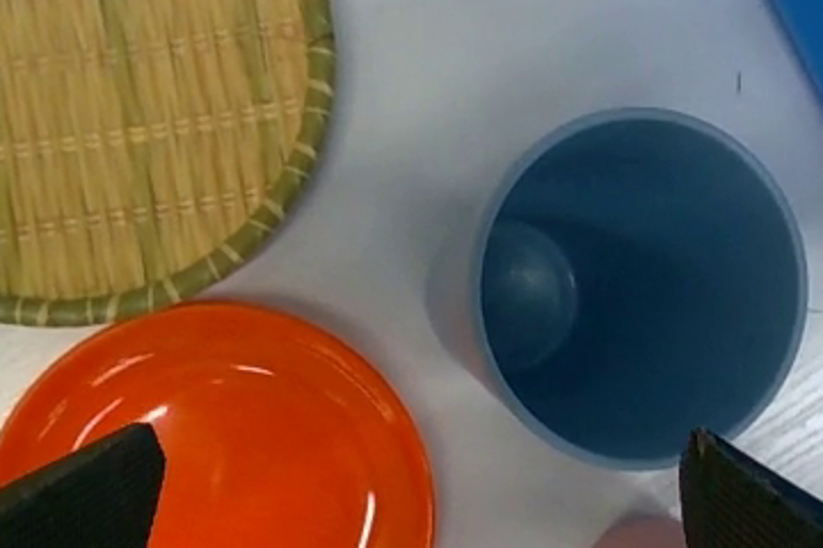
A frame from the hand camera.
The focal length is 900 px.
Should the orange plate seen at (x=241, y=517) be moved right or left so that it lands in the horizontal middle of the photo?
right

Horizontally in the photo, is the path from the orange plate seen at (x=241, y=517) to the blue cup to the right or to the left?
right

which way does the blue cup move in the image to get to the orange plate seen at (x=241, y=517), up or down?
down

